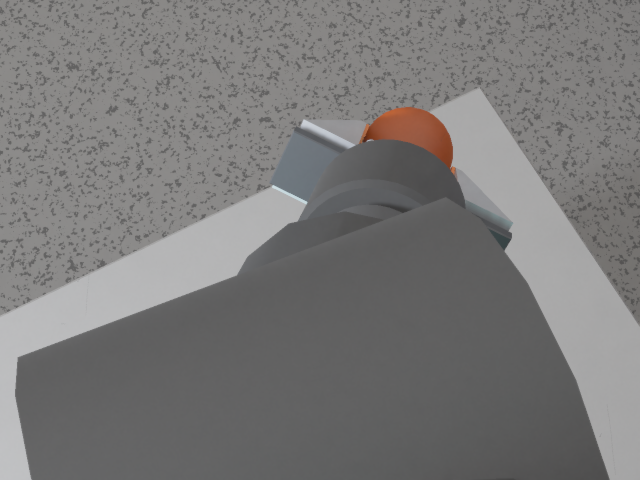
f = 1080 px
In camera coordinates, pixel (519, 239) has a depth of 74.0 cm.
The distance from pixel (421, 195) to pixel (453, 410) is 14.9 cm.
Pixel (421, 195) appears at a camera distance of 35.3 cm.
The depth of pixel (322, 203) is 35.8 cm.
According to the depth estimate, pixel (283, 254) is 28.6 cm from the camera.
